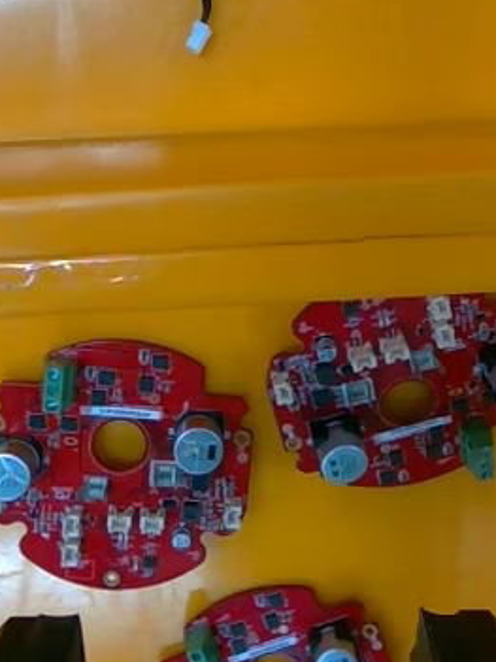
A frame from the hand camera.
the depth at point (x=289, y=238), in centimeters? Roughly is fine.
18cm.
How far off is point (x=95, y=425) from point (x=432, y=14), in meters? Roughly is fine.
0.17m.
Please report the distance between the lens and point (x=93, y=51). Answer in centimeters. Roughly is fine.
22cm.
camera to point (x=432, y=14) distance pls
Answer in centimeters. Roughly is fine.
22cm.
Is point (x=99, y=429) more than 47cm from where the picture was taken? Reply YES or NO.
NO.
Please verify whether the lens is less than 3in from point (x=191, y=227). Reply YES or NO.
NO.
